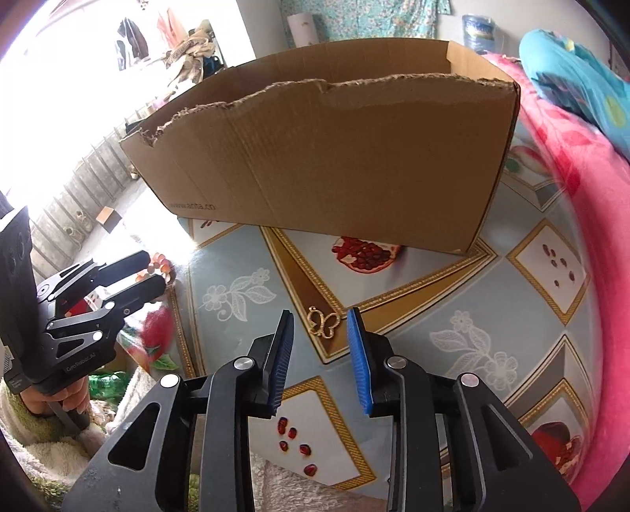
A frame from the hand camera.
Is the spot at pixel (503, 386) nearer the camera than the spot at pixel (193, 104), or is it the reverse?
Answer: the spot at pixel (503, 386)
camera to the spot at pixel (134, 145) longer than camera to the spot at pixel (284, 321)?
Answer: yep
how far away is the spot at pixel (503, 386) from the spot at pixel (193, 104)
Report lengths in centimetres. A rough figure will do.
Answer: approximately 38 centimetres
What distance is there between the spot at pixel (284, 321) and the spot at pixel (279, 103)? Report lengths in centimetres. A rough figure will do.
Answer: approximately 10 centimetres
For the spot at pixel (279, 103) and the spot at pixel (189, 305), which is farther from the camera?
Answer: the spot at pixel (189, 305)
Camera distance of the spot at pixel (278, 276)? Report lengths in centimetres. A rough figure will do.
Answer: approximately 16 centimetres
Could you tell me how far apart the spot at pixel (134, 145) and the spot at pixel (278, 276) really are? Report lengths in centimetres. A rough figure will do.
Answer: approximately 17 centimetres
